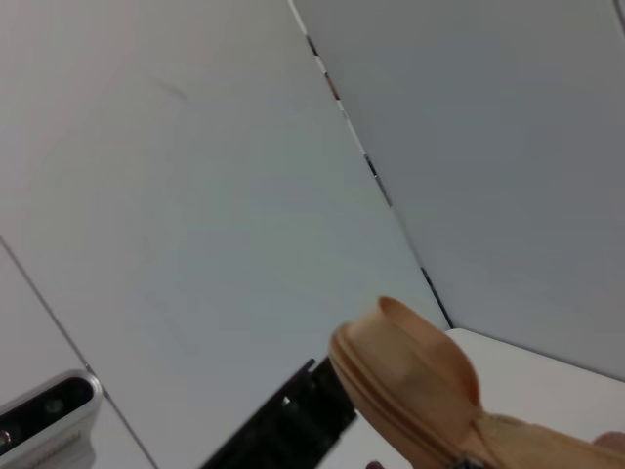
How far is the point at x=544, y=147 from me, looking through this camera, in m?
Approximately 0.487 m.
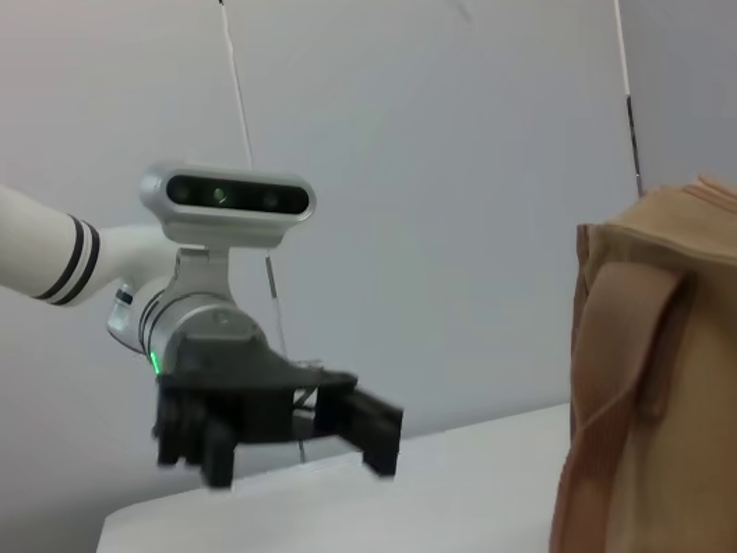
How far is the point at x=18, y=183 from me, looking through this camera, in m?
Approximately 0.803 m.
